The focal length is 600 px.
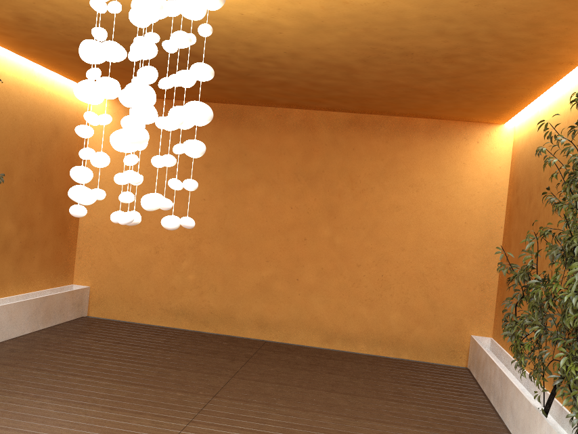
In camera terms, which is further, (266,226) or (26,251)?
(266,226)

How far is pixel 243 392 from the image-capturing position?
5338 mm

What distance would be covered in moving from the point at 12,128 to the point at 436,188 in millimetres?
4948

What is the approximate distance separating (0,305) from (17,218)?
3.19 ft

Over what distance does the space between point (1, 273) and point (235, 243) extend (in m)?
2.78

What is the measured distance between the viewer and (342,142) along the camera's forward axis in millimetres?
7627

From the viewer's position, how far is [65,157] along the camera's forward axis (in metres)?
7.60

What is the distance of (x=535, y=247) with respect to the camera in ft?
19.1

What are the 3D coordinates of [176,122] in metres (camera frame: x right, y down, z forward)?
(-0.54, -0.45, 2.87)

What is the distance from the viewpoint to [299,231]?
7687mm

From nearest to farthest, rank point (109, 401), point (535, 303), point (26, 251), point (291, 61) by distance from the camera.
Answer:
point (535, 303), point (109, 401), point (291, 61), point (26, 251)

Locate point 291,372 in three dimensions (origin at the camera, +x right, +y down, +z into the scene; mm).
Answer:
(24, 1610, 6217)

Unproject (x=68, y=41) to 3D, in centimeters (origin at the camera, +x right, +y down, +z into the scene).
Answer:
(-202, -160, 548)

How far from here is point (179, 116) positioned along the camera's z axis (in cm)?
289

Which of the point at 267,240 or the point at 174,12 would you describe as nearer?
the point at 174,12

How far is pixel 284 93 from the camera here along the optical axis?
681 cm

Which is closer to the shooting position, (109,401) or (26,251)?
(109,401)

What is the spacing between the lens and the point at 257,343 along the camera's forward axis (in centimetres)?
742

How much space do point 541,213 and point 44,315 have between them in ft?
18.2

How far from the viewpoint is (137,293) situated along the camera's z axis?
7.99 metres

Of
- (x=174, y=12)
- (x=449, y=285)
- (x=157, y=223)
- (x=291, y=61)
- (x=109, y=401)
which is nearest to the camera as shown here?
(x=174, y=12)

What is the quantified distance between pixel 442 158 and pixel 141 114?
5020 mm

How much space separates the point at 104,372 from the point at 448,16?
13.7ft
